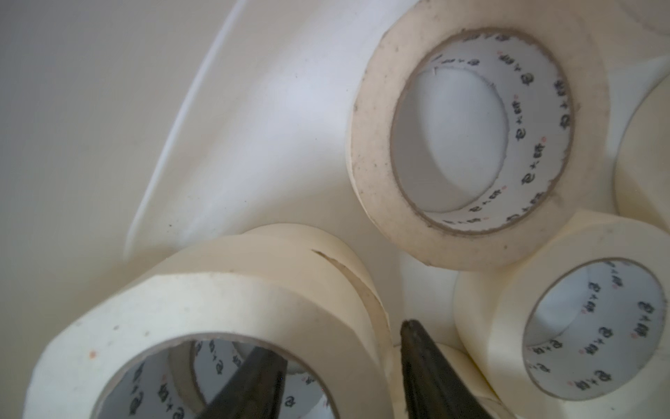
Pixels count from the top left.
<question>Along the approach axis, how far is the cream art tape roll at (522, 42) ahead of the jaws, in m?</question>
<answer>0.061 m</answer>
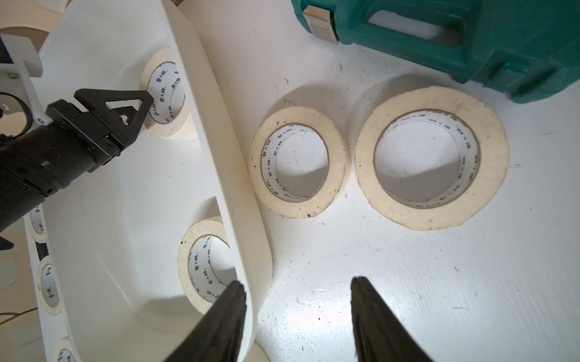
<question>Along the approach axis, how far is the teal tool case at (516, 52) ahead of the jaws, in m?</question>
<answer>0.103 m</answer>
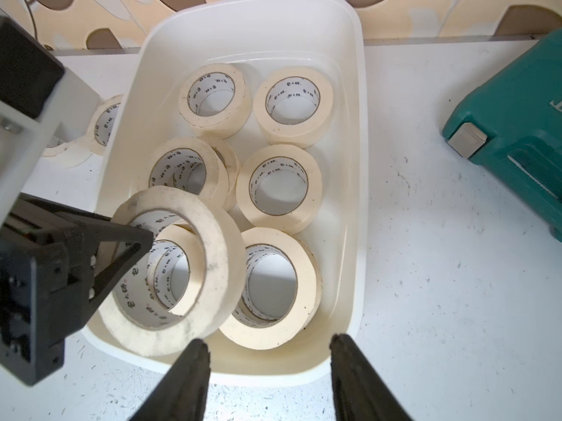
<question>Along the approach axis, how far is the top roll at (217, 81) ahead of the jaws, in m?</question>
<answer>0.410 m</answer>
